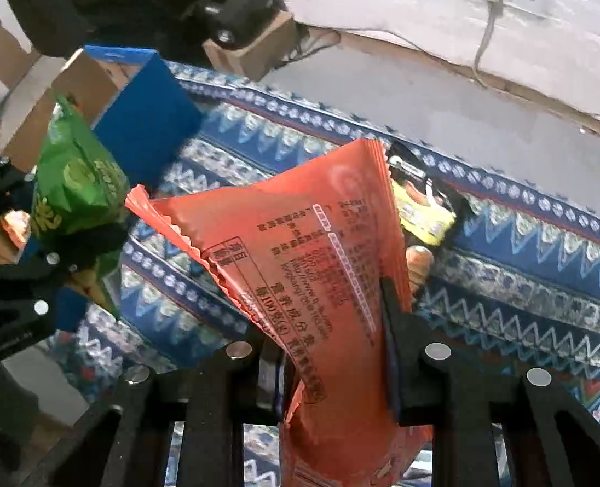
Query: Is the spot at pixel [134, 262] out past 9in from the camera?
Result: yep
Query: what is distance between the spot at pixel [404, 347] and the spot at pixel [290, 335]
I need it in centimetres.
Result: approximately 2.9cm
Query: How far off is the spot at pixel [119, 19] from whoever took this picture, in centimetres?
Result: approximately 59.5cm
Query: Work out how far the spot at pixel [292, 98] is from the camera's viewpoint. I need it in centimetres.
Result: approximately 33.1cm
